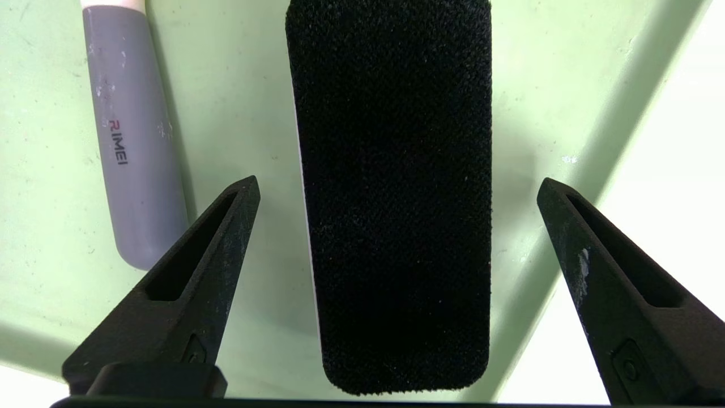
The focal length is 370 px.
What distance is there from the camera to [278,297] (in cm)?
14.9

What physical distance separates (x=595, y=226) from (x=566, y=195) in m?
0.014

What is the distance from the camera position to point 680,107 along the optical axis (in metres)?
0.134

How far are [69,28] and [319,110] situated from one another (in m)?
0.098

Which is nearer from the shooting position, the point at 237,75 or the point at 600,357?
the point at 600,357

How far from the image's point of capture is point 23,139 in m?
0.134

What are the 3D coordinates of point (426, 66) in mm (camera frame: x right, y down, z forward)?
(17, -38, 100)

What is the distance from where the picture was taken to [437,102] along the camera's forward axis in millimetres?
103

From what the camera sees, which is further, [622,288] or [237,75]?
[237,75]

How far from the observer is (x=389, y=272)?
0.112 m

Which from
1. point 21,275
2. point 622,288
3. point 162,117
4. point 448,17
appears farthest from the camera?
point 21,275

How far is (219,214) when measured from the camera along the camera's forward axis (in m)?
0.098

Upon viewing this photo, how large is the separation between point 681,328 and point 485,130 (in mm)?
62

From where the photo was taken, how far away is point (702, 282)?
0.149 meters

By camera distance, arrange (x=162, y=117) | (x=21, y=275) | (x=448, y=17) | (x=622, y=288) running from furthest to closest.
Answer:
1. (x=21, y=275)
2. (x=162, y=117)
3. (x=448, y=17)
4. (x=622, y=288)

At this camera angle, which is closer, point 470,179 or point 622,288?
point 622,288

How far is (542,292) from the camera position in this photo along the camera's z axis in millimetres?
143

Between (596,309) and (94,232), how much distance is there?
0.171 m

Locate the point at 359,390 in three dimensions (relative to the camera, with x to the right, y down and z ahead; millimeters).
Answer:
(-2, 61, 121)

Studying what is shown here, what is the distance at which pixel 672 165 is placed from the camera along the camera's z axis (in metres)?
0.138

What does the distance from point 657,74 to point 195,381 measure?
0.159 meters

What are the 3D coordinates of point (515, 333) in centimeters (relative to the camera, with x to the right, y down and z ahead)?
(6.1, 5.2, 14.9)

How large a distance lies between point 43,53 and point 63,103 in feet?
0.056
